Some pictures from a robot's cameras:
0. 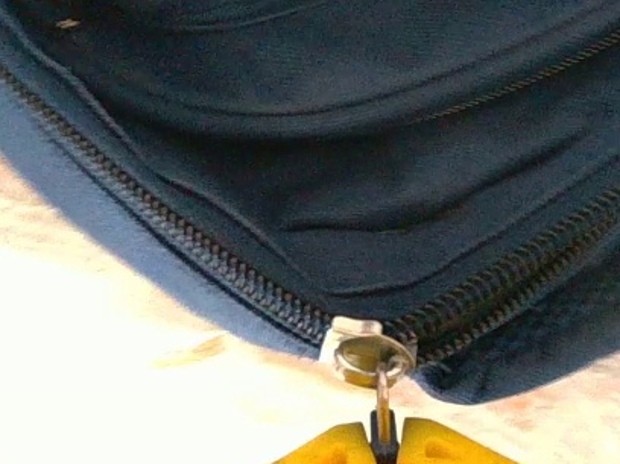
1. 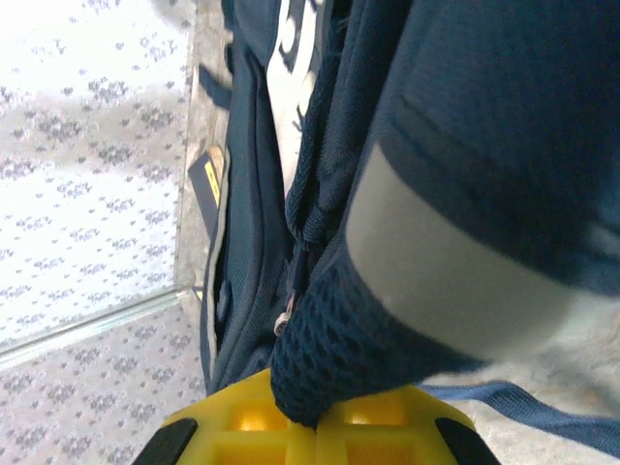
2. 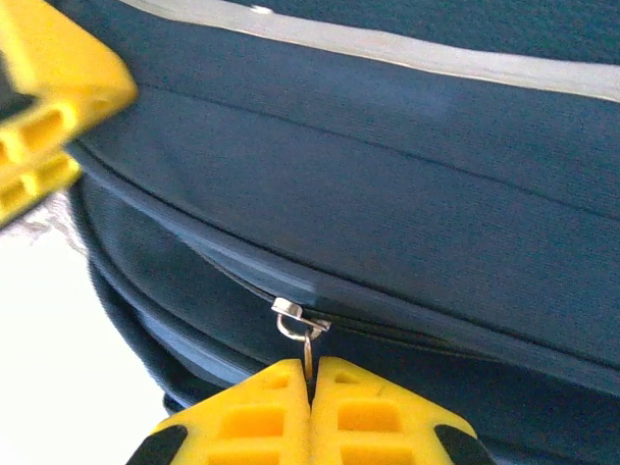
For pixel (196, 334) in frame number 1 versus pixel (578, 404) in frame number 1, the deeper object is pixel (196, 334) in frame number 1.
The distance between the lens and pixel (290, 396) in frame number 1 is 2.5 inches.
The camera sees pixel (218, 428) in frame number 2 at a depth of 2.6 inches.
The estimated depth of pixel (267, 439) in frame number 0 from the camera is 7.2 inches.
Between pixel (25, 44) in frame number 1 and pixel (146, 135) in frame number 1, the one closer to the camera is pixel (25, 44) in frame number 1.
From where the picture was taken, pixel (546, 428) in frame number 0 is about 7.0 inches away.
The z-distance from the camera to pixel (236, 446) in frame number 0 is 7.2 inches.
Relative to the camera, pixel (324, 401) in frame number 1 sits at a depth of 2.4 inches.
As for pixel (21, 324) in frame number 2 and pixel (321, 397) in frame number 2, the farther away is pixel (21, 324) in frame number 2.
